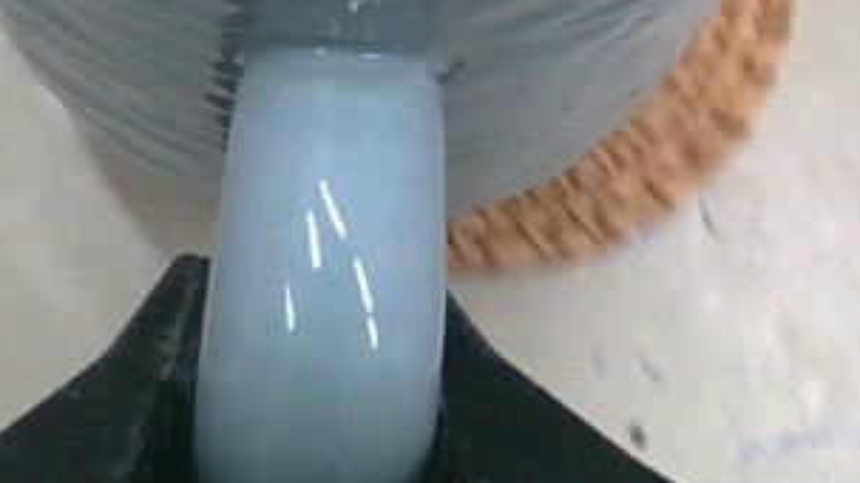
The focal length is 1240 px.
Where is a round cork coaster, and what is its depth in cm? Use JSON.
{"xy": [662, 157], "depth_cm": 20.2}
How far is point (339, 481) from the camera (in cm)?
8.9
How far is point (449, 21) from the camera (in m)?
0.09
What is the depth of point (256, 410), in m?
0.09
